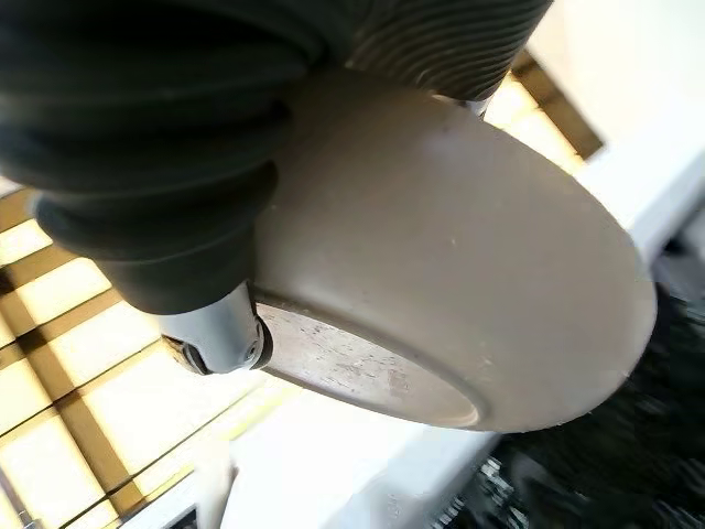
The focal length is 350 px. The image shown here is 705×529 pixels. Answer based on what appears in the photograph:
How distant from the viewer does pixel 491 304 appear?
0.075 meters

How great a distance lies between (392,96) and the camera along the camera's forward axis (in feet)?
0.232

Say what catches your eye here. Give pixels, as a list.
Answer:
- plate (463, 276)

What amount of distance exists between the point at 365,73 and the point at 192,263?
2.10 inches

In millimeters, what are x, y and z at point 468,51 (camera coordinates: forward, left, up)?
(77, -29, 51)

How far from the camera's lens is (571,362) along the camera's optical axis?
0.280 ft

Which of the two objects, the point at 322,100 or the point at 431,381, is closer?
the point at 322,100

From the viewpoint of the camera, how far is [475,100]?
0.314 feet

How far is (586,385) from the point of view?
0.090 metres

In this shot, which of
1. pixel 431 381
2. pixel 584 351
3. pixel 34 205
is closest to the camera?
pixel 34 205

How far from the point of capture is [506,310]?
7.6cm

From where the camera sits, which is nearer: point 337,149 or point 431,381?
point 337,149

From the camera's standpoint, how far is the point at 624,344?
0.290 ft

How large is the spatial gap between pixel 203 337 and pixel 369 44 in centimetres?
7.9

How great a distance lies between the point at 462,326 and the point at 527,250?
0.021 metres

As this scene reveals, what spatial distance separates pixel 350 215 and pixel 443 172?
0.021m

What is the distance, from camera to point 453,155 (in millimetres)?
72

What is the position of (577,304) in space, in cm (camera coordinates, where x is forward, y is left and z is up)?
(8.0, -5.5, -0.5)
